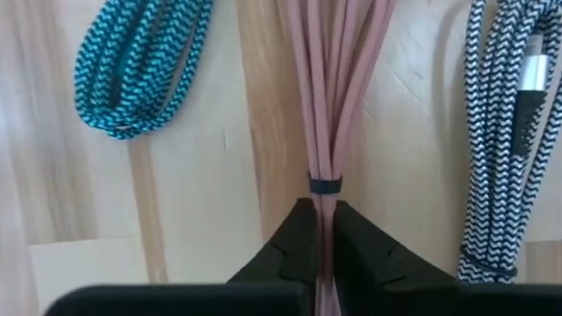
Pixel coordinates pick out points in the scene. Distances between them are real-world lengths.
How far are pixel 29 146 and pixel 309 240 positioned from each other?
11.9cm

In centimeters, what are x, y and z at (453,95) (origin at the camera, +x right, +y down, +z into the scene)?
(5.6, -2.0, 10.9)

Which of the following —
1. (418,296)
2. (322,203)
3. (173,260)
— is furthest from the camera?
(173,260)

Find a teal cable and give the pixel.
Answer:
[131,63]

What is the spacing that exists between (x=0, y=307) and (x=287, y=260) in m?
0.147

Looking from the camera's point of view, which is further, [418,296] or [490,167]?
[490,167]

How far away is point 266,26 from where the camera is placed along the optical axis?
0.369 ft

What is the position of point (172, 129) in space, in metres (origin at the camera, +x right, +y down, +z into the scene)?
(-0.039, -0.010, 0.124)

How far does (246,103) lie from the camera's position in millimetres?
118

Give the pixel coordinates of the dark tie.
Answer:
(323,187)

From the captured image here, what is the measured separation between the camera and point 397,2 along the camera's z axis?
0.350 ft

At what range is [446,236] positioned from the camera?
0.116 meters

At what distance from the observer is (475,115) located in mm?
100

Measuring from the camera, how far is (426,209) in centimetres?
11.5

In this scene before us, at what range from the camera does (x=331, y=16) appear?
10.4 cm

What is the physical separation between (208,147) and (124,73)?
0.036 metres

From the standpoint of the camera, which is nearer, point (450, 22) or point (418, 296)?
point (418, 296)

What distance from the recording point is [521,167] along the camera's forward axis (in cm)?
9.8

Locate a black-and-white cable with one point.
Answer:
(508, 123)

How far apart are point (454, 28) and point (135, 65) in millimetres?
102
